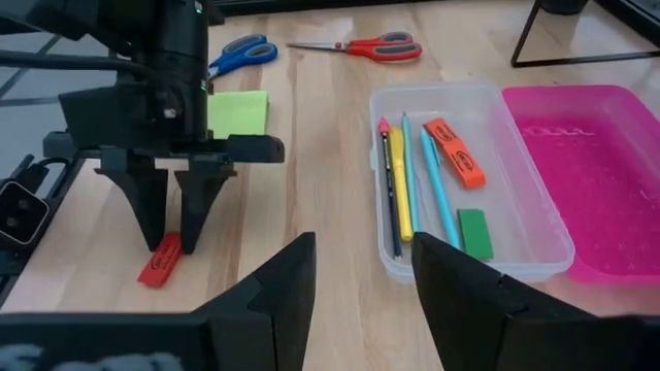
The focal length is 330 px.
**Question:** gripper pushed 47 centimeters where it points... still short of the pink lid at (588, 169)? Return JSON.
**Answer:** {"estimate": false}

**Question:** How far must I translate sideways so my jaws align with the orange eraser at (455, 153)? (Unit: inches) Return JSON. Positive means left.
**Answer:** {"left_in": -4.4}

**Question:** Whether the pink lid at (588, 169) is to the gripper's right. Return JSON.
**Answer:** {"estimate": true}

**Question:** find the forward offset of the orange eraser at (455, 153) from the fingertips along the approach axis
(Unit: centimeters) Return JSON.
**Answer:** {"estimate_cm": 22.2}

